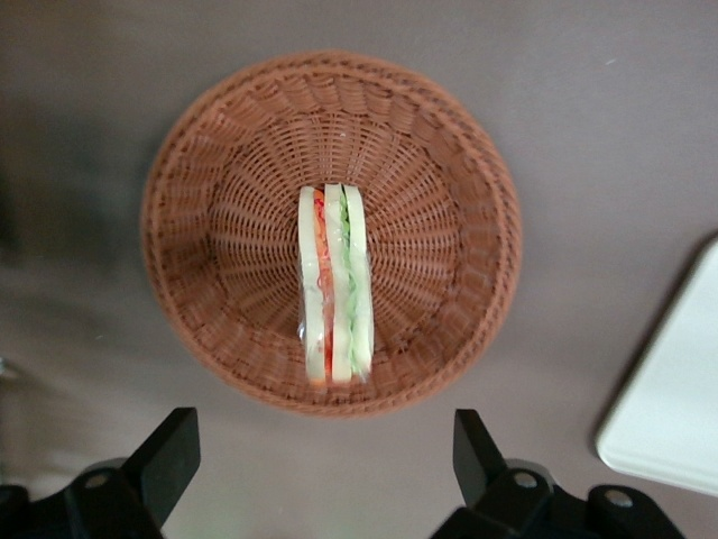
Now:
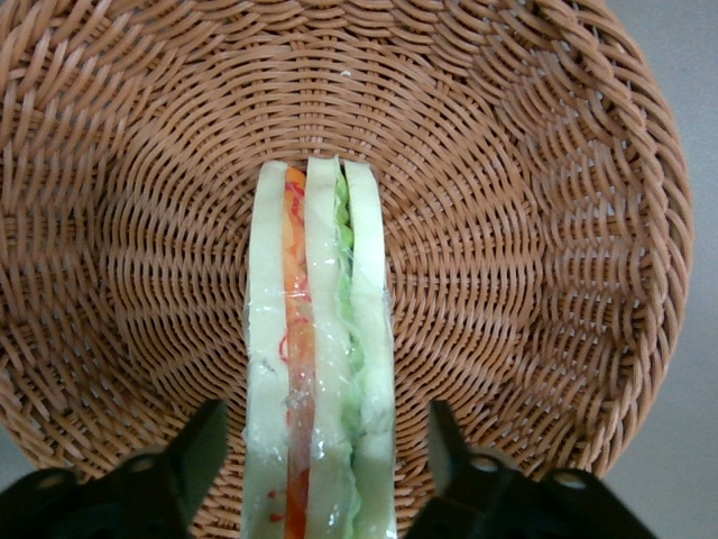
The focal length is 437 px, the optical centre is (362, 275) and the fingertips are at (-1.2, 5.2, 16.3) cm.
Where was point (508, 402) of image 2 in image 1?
[444, 313]
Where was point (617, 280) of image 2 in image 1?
[490, 242]
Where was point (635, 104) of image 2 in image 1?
[483, 160]
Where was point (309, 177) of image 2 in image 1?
[325, 196]
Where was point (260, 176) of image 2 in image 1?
[300, 195]
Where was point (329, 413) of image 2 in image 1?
[341, 309]
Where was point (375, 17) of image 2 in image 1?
[357, 106]
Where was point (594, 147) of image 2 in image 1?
[471, 175]
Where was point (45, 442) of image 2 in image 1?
[194, 339]
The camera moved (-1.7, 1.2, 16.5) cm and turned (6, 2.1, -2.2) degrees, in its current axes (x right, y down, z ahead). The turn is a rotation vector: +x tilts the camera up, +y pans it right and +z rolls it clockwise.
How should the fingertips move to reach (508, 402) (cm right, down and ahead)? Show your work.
In image 1: (444, 313)
Lens distortion: small
With the camera's turn undone = (444, 313) rotated by (-6, -2.1, 2.2) degrees = (426, 362)
Disparity in x = 426 − 508 = -82 px
Pixels from centre = 426 − 362 = 64 px
Depth = (focal length × move right − pixels from centre × move ahead) / disparity = (437 × (-1.7) − 64 × 16.5) / (-82) = (-742.9 − 1056) / (-82) = -1798.9 / (-82) = 21.9 cm
Right of the camera = (x − centre x) × depth / focal length = (508 − 362) × 21.9 / 437 = 7.3 cm
Down from the camera = (y − centre y) × depth / focal length = (402 − 275) × 21.9 / 437 = 6.4 cm
Offset = (right, down, depth) − fingertips = (7.3, 6.4, 21.9) − (-1.2, 5.2, 16.3) = (8.5, 1.2, 5.6) cm
Would the fingertips close on that exact spot? no
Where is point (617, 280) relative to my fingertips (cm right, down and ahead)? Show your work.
In image 1: (490, 242)
Lens distortion: small
With the camera's turn undone = (490, 242) rotated by (-6, -2.1, 2.2) degrees = (473, 292)
Disparity in x = 473 − 617 = -144 px
Pixels from centre = 473 − 362 = 111 px
Depth = (focal length × move right − pixels from centre × move ahead) / disparity = (437 × (-1.7) − 111 × 16.5) / (-144) = (-742.9 − 1831.5) / (-144) = -2574.4 / (-144) = 17.9 cm
Right of the camera = (x − centre x) × depth / focal length = (617 − 362) × 17.9 / 437 = 10.4 cm
Down from the camera = (y − centre y) × depth / focal length = (280 − 275) × 17.9 / 437 = 0.2 cm
Offset = (right, down, depth) − fingertips = (10.4, 0.2, 17.9) − (-1.2, 5.2, 16.3) = (11.6, -5.0, 1.6) cm
Would the fingertips close on that exact spot? no
